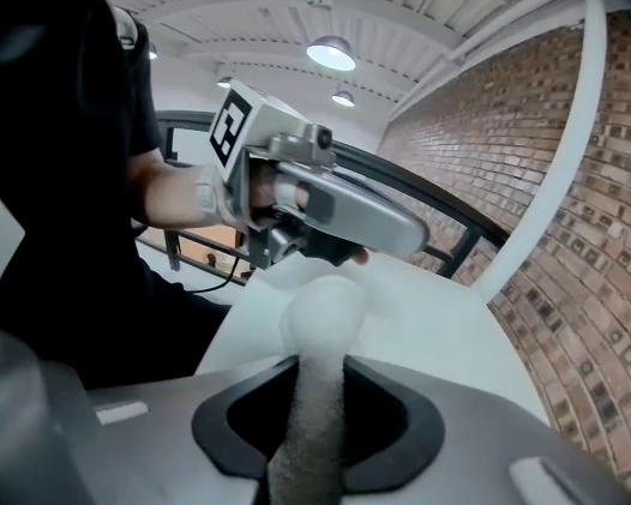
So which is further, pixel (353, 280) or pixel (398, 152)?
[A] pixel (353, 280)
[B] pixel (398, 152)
B

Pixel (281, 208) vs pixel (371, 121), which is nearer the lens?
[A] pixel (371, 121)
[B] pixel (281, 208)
B

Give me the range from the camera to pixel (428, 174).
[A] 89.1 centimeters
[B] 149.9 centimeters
B

